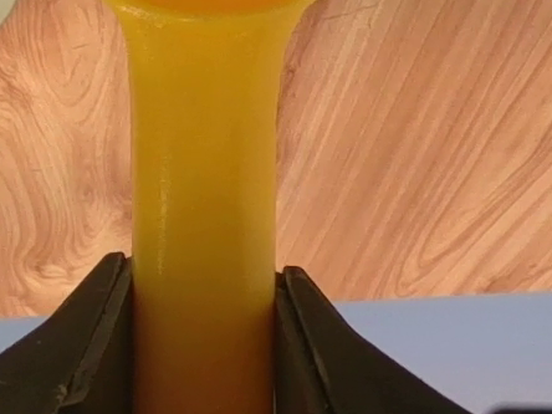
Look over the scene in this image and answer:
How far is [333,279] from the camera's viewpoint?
458mm

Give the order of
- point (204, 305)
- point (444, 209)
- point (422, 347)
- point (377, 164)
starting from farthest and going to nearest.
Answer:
point (422, 347), point (444, 209), point (377, 164), point (204, 305)

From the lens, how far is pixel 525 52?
12.26 inches

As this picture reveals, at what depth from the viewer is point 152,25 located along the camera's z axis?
0.104m

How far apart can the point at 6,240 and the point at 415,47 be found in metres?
0.204

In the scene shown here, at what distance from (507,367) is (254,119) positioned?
490mm

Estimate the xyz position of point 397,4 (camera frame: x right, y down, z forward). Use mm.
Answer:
(41, -70, 278)

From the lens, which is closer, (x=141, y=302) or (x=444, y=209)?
(x=141, y=302)

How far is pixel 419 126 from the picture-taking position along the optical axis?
13.49 inches

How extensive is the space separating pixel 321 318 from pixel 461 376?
0.465m

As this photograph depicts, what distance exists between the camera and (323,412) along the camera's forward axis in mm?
77

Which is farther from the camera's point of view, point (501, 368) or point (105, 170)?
point (501, 368)

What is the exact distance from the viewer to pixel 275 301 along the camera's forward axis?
116 millimetres

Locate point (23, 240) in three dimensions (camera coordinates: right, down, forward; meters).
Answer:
(-0.119, 0.016, 0.369)

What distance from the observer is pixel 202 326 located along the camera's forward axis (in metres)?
0.114

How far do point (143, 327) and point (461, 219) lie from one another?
0.325 meters

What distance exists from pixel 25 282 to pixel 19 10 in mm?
192

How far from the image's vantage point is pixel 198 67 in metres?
0.107

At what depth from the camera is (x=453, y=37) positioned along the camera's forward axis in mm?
297

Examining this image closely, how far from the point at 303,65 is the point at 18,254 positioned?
6.90 inches

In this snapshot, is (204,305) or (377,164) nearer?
(204,305)

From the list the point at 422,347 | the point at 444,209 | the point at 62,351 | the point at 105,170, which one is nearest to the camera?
the point at 62,351

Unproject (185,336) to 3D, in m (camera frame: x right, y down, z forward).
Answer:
(-0.013, 0.018, 0.114)
